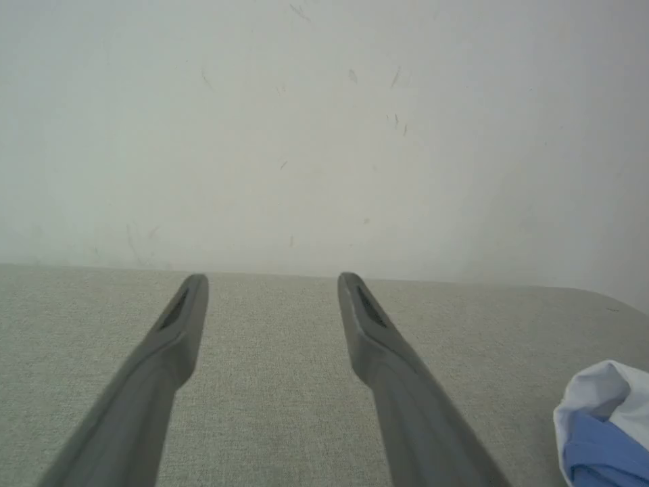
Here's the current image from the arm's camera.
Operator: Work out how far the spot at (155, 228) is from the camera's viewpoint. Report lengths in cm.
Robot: Roughly 51.5 centimetres.
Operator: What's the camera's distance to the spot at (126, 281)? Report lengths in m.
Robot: Roughly 0.366 metres.
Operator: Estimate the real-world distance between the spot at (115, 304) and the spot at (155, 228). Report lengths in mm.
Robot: Roughly 226 millimetres.
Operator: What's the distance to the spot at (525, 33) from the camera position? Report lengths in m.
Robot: Roughly 0.495 metres.
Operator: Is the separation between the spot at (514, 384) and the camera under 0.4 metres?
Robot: Yep.
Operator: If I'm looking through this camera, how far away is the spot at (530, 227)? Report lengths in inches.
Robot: Roughly 26.4 inches.
